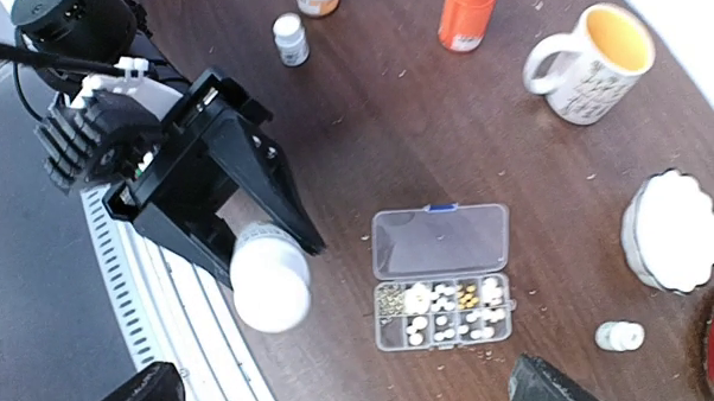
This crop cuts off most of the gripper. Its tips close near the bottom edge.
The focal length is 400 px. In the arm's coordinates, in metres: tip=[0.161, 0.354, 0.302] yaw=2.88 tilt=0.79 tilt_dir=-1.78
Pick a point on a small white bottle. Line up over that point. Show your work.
Small white bottle: pixel (288, 29)
Going straight down, the gripper lands at: (362, 342)
Offset right in the picture ≈ -0.069 m
Offset up in the picture ≈ 0.320 m
Picture right, in the arm's axes = (cos(yaw), sin(yaw)) = (cos(2.88), sin(2.88)) = (-0.966, 0.259)
Picture up, in the arm's axes = (-sin(yaw), cos(yaw)) = (-0.259, -0.966)
Move = offset right × picture right + offset up × picture up = -0.069 × (-0.966, 0.259) + 0.320 × (-0.259, -0.966) = (-0.016, -0.327) m
Target = tip + move = (0.161, 0.354) + (-0.016, -0.327) = (0.145, 0.027) m
Distance to move = √((-0.016)² + (-0.327)²) = 0.327 m
Lined up before moving (within 0.02 m)? 0.327 ≥ 0.02, so no
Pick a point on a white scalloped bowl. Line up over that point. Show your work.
White scalloped bowl: pixel (668, 223)
Going straight down, the gripper lands at: (362, 342)
Offset right in the picture ≈ 0.339 m
Offset up in the picture ≈ 0.084 m
Picture right, in the arm's axes = (cos(yaw), sin(yaw)) = (cos(2.88), sin(2.88)) = (-0.966, 0.259)
Picture up, in the arm's axes = (-sin(yaw), cos(yaw)) = (-0.259, -0.966)
Move = offset right × picture right + offset up × picture up = 0.339 × (-0.966, 0.259) + 0.084 × (-0.259, -0.966) = (-0.349, 0.007) m
Target = tip + move = (0.161, 0.354) + (-0.349, 0.007) = (-0.188, 0.361) m
Distance to move = √((-0.349)² + 0.007²) = 0.349 m
Lined up before moving (within 0.02 m)? 0.349 ≥ 0.02, so no
